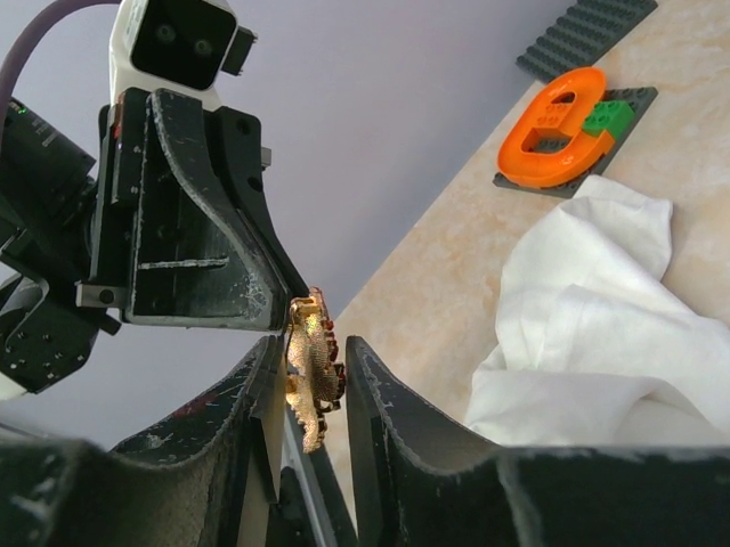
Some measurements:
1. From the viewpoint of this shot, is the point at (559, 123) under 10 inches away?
No
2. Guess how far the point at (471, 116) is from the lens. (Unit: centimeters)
Approx. 71.8 centimeters
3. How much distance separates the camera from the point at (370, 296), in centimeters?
Approx. 67.8 centimeters
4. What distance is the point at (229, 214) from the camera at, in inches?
Approx. 7.0 inches
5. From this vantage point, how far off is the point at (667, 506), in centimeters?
Approx. 3.2 centimeters
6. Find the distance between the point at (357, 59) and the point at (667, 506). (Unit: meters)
Approx. 0.670 meters
